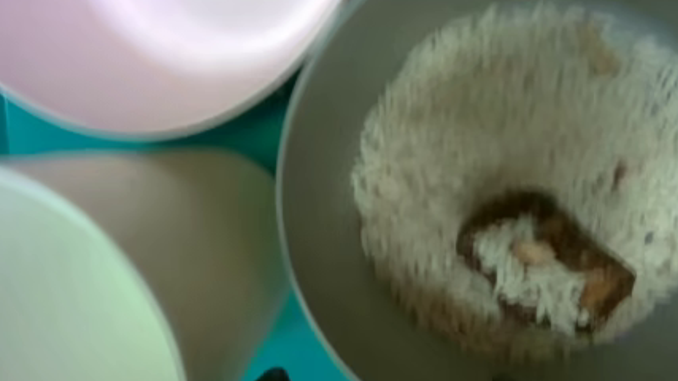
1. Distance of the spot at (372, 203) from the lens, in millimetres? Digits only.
156
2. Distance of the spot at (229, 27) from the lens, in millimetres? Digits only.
157
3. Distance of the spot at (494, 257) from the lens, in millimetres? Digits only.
147
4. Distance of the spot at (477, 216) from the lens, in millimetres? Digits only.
147
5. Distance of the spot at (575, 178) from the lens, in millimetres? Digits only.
138
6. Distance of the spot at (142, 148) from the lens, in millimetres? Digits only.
174
